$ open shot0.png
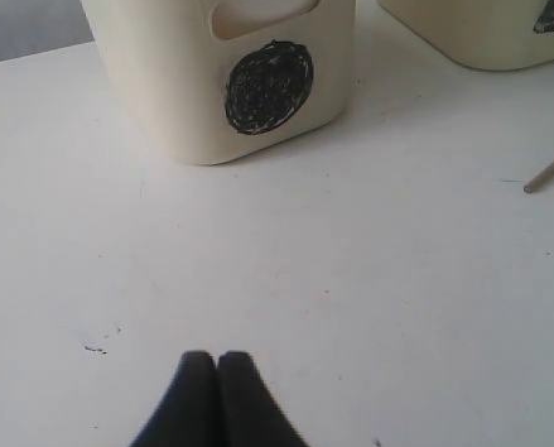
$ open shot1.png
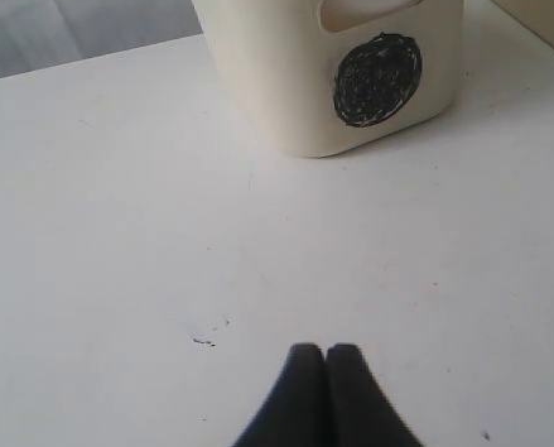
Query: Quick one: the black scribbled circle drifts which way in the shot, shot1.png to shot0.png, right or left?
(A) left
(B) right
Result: (A)
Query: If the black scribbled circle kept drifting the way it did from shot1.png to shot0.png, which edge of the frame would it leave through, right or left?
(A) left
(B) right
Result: (A)
